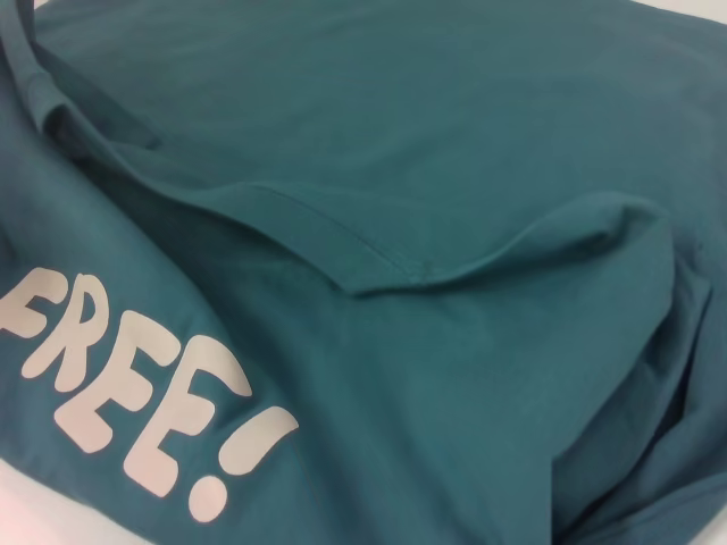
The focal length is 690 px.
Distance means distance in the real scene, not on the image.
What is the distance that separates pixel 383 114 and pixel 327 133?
0.035 m

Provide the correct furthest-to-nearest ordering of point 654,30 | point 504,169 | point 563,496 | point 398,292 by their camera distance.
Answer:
1. point 654,30
2. point 504,169
3. point 398,292
4. point 563,496

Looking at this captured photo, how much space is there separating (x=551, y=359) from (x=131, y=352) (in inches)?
6.76

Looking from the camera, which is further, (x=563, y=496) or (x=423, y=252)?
(x=423, y=252)

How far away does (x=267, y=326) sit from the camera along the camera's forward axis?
0.970 ft

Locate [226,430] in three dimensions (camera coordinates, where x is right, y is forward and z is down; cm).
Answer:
(-5.4, 26.2, 5.9)

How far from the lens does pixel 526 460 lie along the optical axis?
0.237 meters

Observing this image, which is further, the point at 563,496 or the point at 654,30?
the point at 654,30

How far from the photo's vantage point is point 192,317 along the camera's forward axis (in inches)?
11.58

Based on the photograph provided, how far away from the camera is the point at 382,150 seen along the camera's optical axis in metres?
0.378

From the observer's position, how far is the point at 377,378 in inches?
10.68

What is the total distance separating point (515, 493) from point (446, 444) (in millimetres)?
29

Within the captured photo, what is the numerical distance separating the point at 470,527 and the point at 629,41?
339mm

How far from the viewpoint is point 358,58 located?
44.2 centimetres

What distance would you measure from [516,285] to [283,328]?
0.340 feet

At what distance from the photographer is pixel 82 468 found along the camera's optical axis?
10.08 inches

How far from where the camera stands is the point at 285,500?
0.243 meters

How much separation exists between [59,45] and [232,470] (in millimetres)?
350

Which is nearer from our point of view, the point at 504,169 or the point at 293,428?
the point at 293,428

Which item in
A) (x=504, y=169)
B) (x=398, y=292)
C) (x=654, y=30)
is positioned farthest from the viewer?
(x=654, y=30)

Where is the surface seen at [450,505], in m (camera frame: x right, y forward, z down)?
(0.027, 0.236, 0.079)

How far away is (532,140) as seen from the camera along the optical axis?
377 millimetres

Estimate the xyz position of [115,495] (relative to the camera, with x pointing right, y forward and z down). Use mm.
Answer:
(-91, 249, 79)
